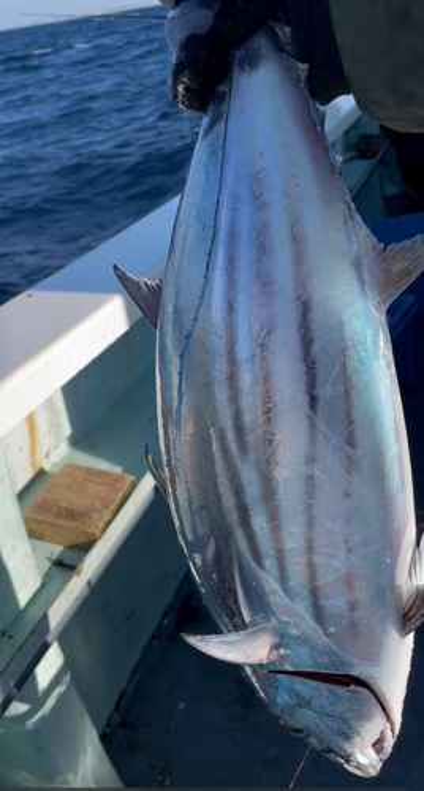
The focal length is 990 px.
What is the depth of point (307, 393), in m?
0.697
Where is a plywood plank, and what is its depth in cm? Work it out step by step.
Position in the image: (78, 505)
Endpoints: (29, 532), (132, 476)
Size in pixels = √((132 − 29)² + (532 − 476)²) = 117 px
Real size ≈ 14.0 cm
Distance from the camera = focal length × real size / size in pixels = 990 × 14.0 / 117 = 118.5 cm
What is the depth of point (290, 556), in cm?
72.3
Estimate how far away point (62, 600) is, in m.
1.073
